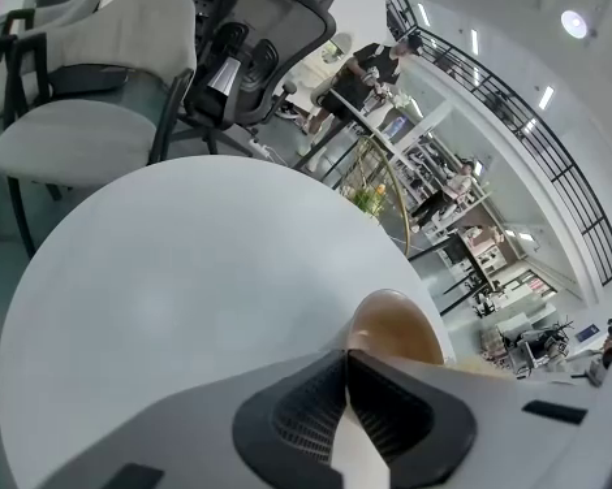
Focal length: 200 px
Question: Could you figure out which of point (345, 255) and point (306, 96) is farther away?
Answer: Point (306, 96), it's more distant.

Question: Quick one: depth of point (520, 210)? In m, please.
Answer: About 2.71m.

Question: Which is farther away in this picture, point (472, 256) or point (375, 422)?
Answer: Point (472, 256), it's more distant.

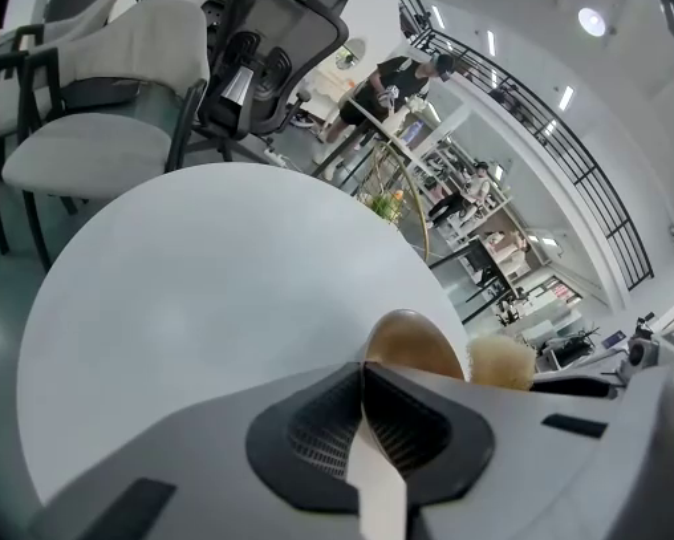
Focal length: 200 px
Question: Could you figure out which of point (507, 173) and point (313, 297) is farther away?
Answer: Point (507, 173), it's more distant.

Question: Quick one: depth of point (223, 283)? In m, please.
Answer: About 0.13m.

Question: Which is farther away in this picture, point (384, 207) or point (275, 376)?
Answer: Point (384, 207), it's more distant.

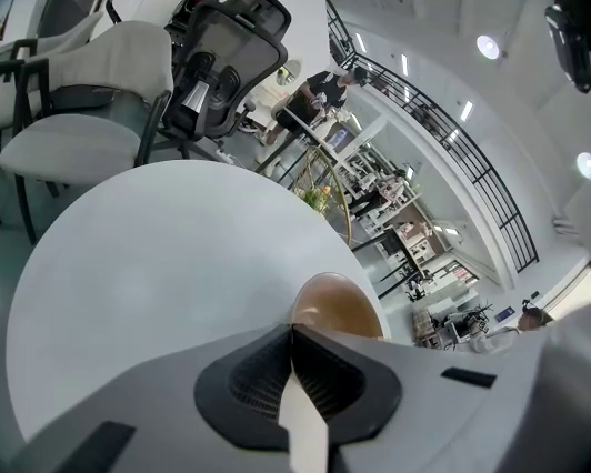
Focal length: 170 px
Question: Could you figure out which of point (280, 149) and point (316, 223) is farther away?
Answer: Point (280, 149), it's more distant.

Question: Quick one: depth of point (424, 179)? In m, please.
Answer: About 3.70m.

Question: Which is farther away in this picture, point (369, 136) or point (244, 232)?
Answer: Point (369, 136), it's more distant.

